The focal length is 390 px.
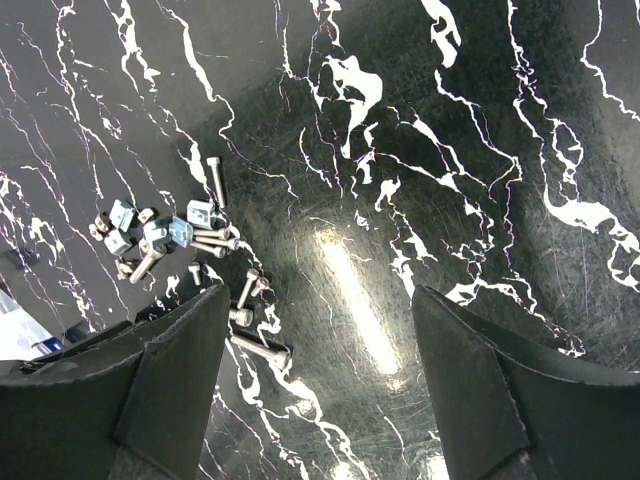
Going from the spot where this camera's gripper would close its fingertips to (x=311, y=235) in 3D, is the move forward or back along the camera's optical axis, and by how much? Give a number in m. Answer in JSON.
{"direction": "forward", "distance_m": 0.111}

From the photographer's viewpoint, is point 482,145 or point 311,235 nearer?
point 482,145

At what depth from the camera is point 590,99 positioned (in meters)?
0.189

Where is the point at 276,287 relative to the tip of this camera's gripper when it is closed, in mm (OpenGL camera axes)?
(-32, -12, -132)

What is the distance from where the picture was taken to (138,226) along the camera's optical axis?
12.20 inches

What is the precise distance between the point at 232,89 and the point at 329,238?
115mm

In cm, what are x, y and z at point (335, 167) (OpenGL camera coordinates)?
(0.7, 4.7, -24.2)

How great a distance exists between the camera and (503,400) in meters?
0.076

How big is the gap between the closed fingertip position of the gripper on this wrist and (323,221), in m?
0.111

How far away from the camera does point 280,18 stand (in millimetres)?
229

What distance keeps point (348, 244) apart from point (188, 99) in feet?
0.481

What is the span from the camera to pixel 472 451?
92 millimetres

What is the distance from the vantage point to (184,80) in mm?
262

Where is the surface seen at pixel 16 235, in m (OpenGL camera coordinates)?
(-0.291, 0.008, -0.366)

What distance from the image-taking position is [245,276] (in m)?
0.287

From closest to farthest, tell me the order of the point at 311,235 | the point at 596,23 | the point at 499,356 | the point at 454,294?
the point at 499,356, the point at 596,23, the point at 454,294, the point at 311,235

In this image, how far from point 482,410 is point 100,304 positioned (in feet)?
1.166

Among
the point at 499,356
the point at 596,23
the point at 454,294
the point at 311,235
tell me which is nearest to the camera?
the point at 499,356

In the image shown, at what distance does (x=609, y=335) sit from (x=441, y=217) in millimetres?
112

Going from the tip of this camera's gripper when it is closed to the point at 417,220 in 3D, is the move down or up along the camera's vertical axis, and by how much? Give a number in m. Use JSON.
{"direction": "up", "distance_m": 0.034}

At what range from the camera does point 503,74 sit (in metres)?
0.199

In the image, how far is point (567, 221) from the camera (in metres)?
0.206

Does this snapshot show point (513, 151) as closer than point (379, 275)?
Yes

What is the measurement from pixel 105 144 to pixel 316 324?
0.212 metres

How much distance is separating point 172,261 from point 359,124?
181 mm

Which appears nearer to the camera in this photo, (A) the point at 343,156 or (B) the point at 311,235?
(A) the point at 343,156

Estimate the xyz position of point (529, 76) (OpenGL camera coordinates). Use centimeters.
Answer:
(10.3, 8.4, -19.5)
